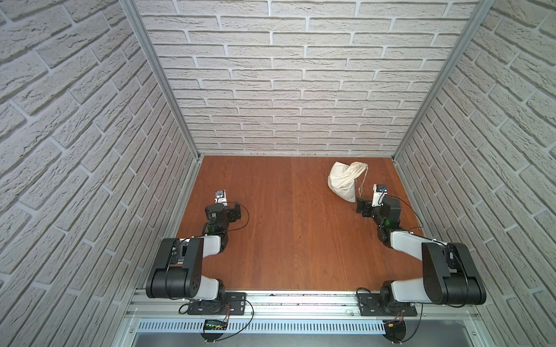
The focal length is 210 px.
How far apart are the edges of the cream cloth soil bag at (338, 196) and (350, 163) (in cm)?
16.3
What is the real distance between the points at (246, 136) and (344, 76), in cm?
57.9
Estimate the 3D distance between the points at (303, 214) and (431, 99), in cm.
78.4
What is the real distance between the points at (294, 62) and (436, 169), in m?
0.778
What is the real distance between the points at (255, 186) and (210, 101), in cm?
46.6
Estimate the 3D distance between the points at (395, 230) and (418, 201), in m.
0.504
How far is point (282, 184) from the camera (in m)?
1.099
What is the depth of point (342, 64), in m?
0.871
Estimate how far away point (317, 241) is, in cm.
91.2
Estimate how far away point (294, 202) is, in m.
1.035
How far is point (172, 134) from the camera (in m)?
1.017
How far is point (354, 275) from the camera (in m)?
0.828
